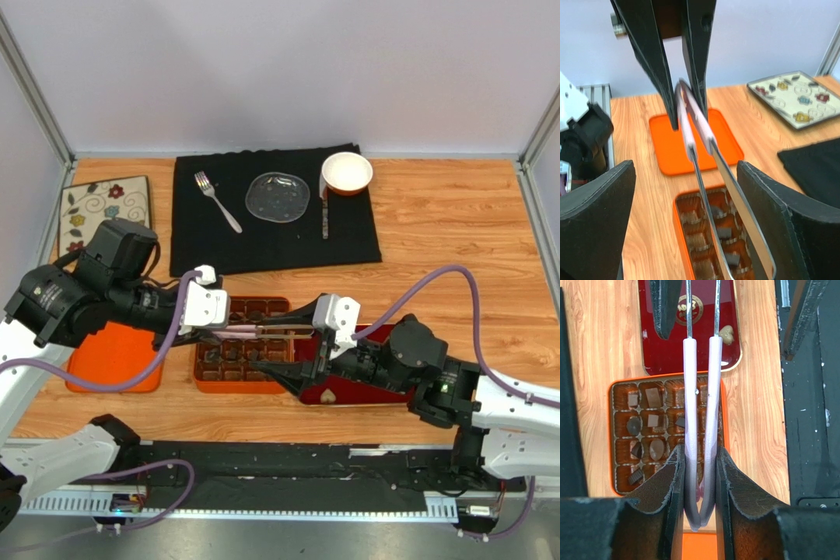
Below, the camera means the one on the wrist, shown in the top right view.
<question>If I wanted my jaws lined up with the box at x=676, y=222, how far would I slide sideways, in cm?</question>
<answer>left by 1.4</answer>
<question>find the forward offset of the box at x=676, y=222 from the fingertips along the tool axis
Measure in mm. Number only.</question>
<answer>63</answer>
